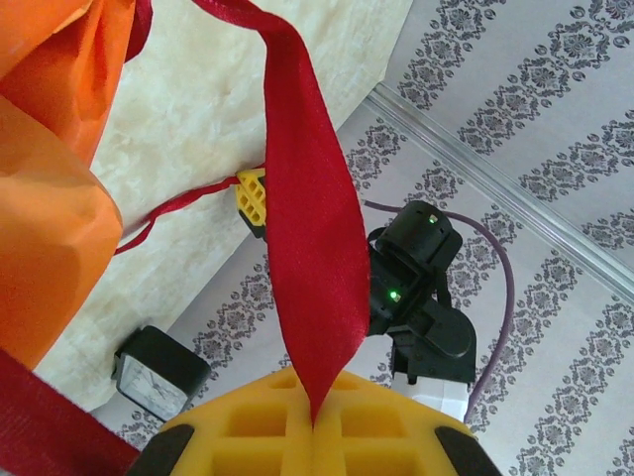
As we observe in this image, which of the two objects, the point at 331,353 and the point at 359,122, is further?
the point at 359,122

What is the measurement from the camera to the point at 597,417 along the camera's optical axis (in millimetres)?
658

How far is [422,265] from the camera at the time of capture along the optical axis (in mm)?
376

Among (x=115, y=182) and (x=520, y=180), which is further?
(x=520, y=180)

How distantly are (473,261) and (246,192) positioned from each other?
479 millimetres

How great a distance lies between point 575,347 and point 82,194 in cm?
81.1

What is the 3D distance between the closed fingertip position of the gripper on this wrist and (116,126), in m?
0.172

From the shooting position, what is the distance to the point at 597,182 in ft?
1.901

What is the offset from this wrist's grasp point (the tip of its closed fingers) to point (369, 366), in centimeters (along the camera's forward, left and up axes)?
(55.3, -9.8, -17.3)

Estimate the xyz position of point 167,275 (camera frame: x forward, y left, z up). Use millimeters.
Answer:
(426, 156, -37)

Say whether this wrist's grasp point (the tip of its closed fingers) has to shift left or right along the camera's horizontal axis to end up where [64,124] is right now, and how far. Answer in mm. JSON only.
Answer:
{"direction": "left", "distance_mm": 60}

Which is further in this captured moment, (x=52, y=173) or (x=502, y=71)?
(x=502, y=71)

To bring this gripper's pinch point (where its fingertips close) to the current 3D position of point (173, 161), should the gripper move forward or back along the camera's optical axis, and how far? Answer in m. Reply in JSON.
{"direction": "forward", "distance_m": 0.179}

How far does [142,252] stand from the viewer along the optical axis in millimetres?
330

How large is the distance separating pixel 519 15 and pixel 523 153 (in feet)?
0.763

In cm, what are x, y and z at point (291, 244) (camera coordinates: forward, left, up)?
(7.6, 0.4, -0.1)

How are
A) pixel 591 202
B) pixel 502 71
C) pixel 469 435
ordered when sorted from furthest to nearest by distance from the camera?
pixel 591 202
pixel 502 71
pixel 469 435

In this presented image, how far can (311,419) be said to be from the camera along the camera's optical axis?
0.066 metres

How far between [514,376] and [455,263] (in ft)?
0.705

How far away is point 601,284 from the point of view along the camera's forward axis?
0.703 m

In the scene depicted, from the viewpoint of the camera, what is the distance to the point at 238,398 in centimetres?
7.3

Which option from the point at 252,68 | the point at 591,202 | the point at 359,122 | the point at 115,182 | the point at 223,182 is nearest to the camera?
the point at 115,182

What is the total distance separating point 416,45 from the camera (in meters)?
0.592

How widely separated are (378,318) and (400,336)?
0.094ft

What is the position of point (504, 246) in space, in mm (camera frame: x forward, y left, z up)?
(706, -354, -9)

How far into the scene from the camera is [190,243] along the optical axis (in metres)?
0.422

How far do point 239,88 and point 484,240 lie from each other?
572mm
